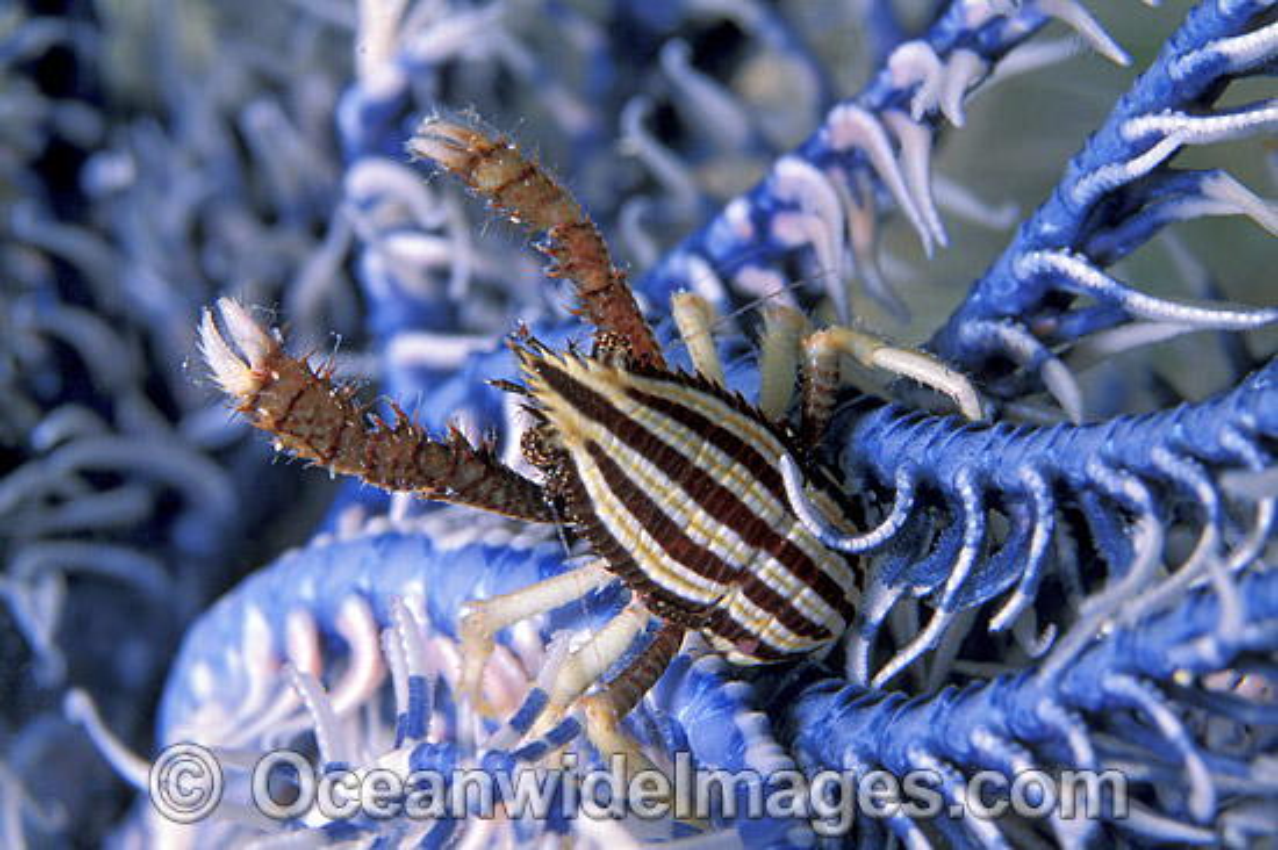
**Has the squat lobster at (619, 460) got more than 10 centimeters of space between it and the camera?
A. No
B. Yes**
A. No

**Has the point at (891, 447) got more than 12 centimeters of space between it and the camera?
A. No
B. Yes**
A. No

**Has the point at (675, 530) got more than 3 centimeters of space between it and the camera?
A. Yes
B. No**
A. Yes

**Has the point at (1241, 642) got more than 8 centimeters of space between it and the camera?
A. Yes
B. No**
B. No

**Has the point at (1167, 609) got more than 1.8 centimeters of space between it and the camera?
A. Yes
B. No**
A. Yes

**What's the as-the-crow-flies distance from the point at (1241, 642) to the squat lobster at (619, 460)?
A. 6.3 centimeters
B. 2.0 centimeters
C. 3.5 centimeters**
B. 2.0 centimeters

